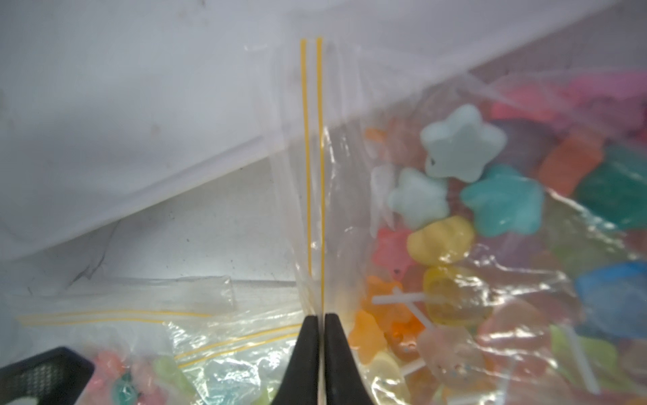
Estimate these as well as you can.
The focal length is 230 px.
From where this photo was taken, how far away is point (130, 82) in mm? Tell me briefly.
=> Point (130, 82) appears at a camera distance of 115 mm.
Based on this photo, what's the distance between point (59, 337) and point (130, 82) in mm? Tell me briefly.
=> Taking depth into account, point (59, 337) and point (130, 82) are 198 mm apart.
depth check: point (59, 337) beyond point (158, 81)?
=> Yes
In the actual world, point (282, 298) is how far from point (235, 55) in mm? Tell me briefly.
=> The 3D distance between point (282, 298) and point (235, 55) comes to 115 mm.
